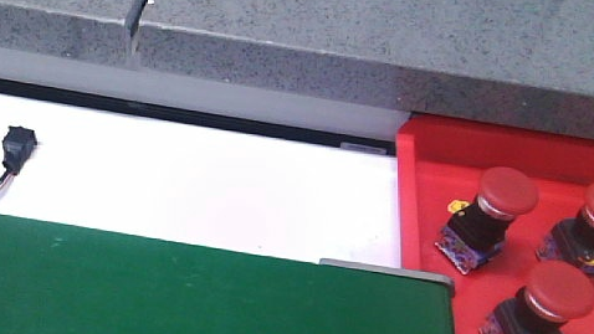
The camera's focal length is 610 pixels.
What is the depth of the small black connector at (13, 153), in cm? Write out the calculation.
Physical span ≈ 3.6 cm
Edges: (6, 168), (26, 128)
Span in pixels = √((26 − 6)² + (168 − 128)²) = 45 px
Distance from the camera = focal length × physical span ÷ span in pixels = 610 × 3.6 ÷ 45 = 48.8 cm
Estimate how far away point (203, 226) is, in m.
0.46
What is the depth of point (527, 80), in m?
0.44
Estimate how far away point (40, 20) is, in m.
0.45
